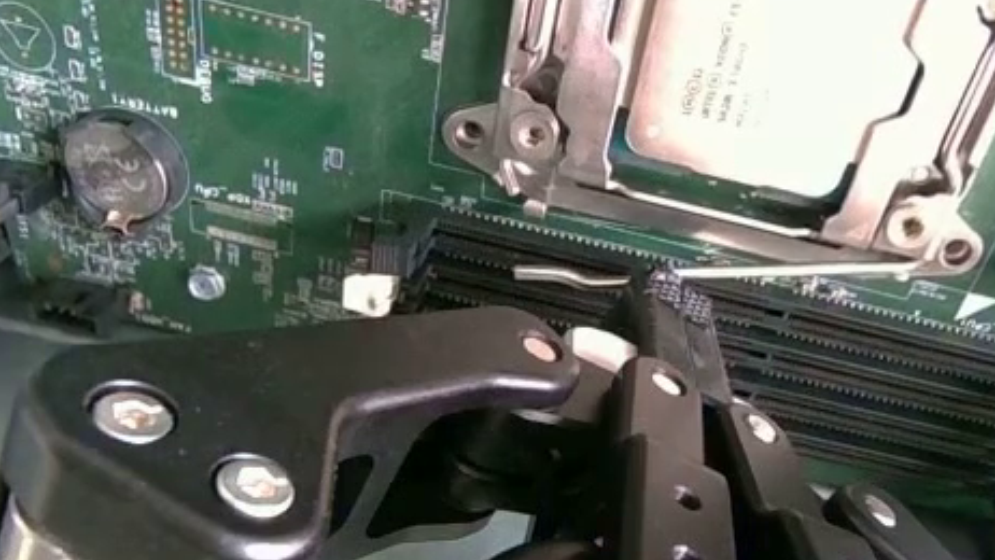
width across the coin battery located at <113, 171>:
2.3 cm
nearest pick (the cpu cover located at <556, 37>, the coin battery located at <113, 171>):
the cpu cover
the thin metal locking lever located at <548, 274> distance to camera:
16.8 cm
